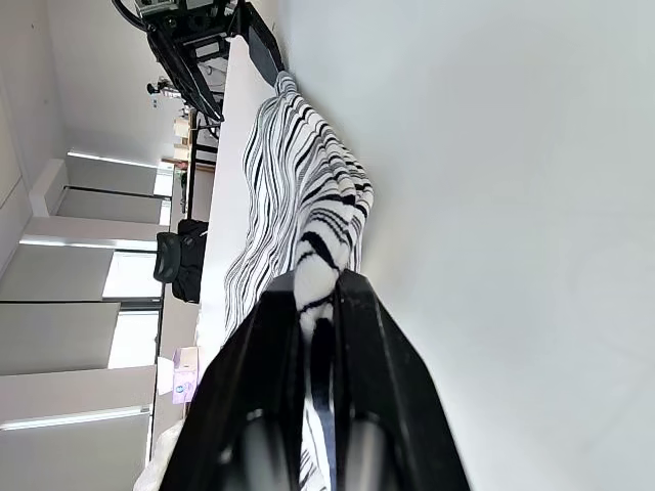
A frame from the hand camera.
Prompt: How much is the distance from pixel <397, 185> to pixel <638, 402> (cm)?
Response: 9 cm.

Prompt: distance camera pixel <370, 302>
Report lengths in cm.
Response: 7 cm.

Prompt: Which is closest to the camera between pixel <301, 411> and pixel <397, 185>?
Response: Pixel <301, 411>.

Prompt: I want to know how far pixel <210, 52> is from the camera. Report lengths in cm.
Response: 27 cm.

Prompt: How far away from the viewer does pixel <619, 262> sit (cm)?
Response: 6 cm.

